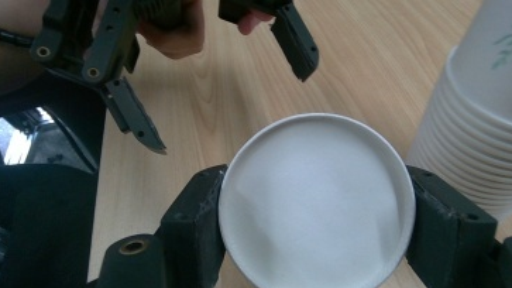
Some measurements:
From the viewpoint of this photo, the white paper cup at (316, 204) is 9 cm away.
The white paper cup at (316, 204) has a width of 5 cm.
